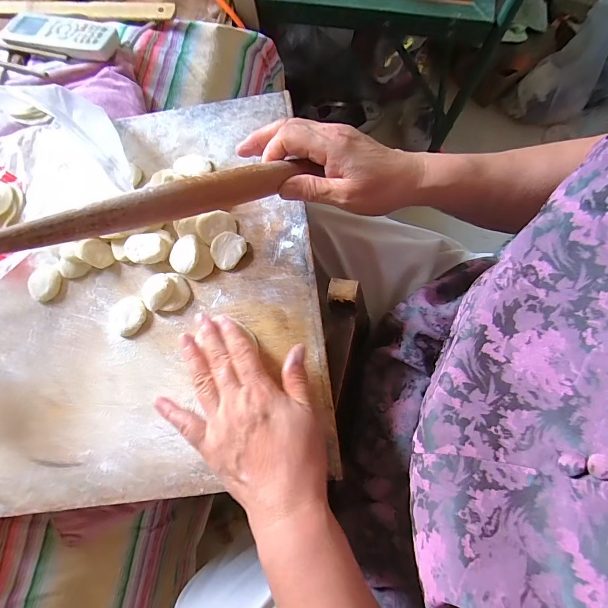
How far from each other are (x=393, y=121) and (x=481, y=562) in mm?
1035

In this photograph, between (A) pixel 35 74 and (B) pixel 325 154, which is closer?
(B) pixel 325 154

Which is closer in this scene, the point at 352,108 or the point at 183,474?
the point at 183,474

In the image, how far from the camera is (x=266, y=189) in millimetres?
284

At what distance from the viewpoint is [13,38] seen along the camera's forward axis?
47.2 centimetres

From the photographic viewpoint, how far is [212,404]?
26.9 cm

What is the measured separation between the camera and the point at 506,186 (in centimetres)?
30.3

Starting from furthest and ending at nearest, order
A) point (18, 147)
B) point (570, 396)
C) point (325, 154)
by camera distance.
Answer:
point (18, 147), point (325, 154), point (570, 396)

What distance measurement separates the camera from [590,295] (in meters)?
0.20

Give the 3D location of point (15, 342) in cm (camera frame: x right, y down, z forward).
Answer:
(-27.6, 3.7, 32.7)

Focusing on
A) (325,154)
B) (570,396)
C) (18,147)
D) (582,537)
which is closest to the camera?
(582,537)

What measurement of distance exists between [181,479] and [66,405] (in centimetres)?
12.9

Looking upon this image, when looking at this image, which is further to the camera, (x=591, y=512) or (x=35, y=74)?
(x=35, y=74)

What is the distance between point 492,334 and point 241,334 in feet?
0.61

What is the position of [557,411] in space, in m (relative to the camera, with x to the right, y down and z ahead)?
(0.134, 0.057, 0.184)

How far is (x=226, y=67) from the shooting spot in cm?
51.9

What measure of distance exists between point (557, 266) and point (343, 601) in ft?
0.77

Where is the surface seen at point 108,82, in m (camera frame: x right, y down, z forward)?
(-0.249, -0.282, 0.444)

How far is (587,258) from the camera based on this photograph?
7.88 inches

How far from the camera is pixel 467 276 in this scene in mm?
379

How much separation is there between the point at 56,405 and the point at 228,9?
662 mm

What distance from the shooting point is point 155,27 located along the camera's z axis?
50.2cm

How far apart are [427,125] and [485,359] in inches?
36.86
